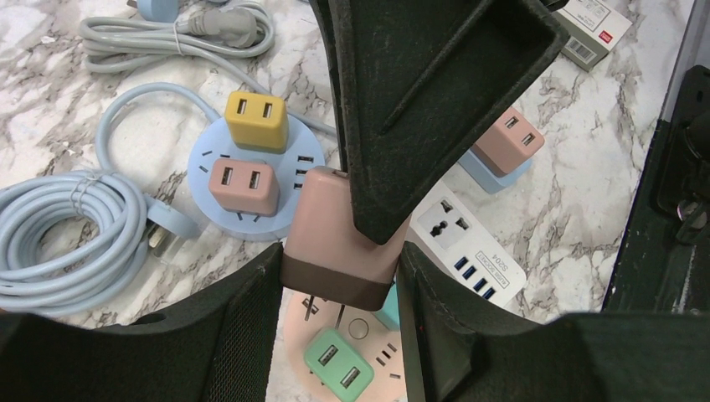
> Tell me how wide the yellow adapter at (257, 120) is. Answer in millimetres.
43 millimetres
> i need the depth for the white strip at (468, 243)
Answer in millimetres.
290 millimetres
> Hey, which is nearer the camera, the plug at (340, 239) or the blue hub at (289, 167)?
the plug
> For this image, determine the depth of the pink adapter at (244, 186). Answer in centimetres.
23.5 centimetres
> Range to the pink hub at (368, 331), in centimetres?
26.3 centimetres
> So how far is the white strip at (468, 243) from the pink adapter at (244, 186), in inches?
7.0 inches
